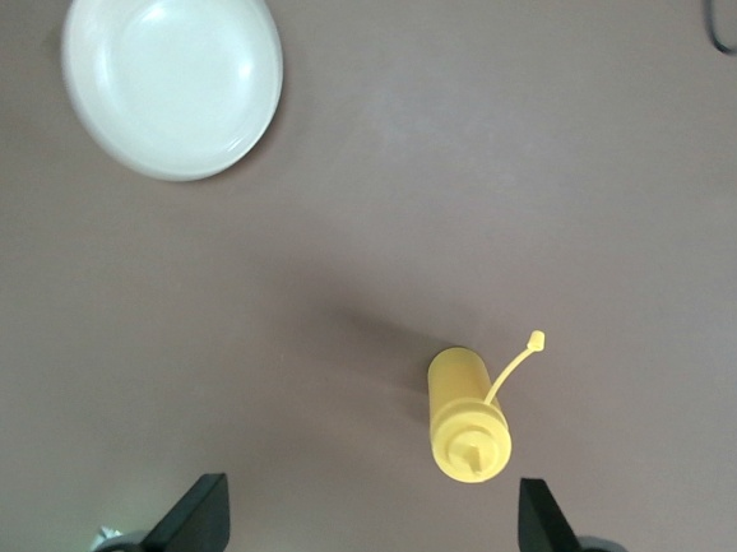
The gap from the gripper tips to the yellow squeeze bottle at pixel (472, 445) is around 21.9 centimetres.
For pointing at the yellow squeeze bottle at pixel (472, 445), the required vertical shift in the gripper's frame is down.
